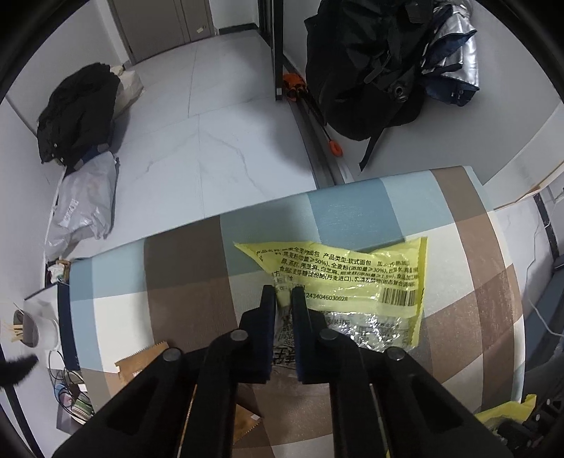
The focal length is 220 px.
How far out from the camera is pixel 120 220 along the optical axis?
2.076ft

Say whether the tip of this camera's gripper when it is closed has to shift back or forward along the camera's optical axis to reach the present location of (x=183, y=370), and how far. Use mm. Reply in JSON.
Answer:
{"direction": "back", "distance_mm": 69}

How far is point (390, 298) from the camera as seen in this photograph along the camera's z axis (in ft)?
0.393

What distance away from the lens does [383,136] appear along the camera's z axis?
44.3cm

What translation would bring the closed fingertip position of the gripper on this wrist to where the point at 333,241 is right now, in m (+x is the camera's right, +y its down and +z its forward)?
(0.036, -0.034, 0.014)

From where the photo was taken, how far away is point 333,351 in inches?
2.73

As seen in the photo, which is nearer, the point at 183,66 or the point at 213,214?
the point at 213,214

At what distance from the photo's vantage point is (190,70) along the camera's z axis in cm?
98.9

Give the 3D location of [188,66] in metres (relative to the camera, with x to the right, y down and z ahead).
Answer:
(-0.640, -1.196, 1.023)

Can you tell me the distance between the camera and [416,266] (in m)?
0.125

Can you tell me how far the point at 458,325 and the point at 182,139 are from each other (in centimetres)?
96.6

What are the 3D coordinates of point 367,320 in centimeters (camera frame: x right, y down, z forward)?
(5.3, 5.0, 12.0)

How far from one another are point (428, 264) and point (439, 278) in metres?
0.016

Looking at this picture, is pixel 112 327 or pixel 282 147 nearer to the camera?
pixel 112 327

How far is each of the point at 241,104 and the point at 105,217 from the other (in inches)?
28.50

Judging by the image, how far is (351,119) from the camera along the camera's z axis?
32.4cm

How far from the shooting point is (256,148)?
2.373 feet

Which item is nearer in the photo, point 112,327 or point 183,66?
point 112,327

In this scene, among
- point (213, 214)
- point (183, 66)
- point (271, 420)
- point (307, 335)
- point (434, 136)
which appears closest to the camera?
point (307, 335)

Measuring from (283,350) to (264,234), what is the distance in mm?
76

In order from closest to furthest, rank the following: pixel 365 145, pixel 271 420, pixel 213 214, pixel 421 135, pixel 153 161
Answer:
pixel 271 420 < pixel 421 135 < pixel 365 145 < pixel 213 214 < pixel 153 161

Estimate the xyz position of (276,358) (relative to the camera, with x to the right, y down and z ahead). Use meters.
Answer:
(-0.003, 0.072, 0.117)

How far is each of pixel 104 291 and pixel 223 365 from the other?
0.145 m

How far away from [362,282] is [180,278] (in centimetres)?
11.9

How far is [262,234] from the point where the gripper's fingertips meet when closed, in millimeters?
44

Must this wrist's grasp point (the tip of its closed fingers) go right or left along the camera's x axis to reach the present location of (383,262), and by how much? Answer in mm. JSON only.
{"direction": "right", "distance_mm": 63}

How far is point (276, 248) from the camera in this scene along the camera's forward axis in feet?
0.439
